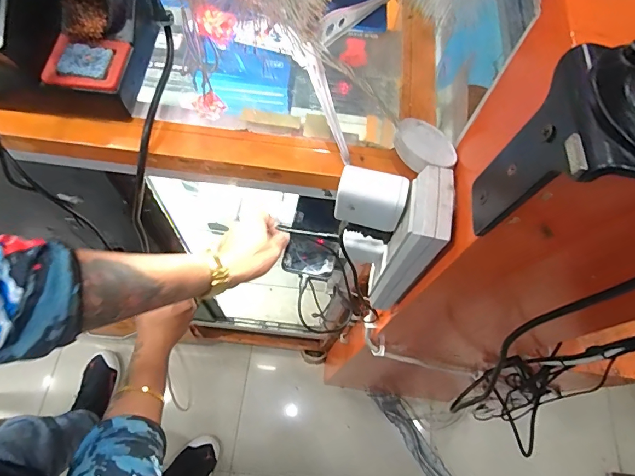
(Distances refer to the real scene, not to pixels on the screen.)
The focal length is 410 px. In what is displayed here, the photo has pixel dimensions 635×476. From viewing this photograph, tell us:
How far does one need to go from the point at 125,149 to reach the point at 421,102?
0.28m

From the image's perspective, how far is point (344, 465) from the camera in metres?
1.25

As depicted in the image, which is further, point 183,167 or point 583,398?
point 583,398

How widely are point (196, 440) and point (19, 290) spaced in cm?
107.1

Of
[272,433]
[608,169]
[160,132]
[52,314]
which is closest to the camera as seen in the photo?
[608,169]

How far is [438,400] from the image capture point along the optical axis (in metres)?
1.29

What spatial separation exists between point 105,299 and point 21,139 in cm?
15.7

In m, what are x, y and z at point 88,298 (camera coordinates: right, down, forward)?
(-0.201, 0.053, 0.362)

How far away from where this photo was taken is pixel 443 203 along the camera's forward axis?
31.2 centimetres

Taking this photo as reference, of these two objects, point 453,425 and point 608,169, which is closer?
point 608,169

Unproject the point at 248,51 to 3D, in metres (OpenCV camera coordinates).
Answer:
(-0.101, -0.275, 0.609)

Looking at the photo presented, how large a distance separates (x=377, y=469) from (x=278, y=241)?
1.01m

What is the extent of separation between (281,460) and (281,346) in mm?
335

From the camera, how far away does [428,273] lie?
36.5 centimetres

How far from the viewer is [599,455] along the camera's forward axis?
1.29 meters

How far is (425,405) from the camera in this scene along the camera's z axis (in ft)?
4.28

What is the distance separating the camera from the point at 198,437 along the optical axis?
1230 millimetres

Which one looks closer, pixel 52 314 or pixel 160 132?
pixel 52 314

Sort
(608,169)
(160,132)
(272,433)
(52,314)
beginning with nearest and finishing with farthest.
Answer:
(608,169)
(52,314)
(160,132)
(272,433)

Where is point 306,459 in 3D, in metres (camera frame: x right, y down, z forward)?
(-0.032, 0.673, 1.253)

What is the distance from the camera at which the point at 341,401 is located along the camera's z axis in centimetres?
131.8

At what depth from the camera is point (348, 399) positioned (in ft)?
4.33

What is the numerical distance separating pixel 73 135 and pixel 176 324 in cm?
29.2
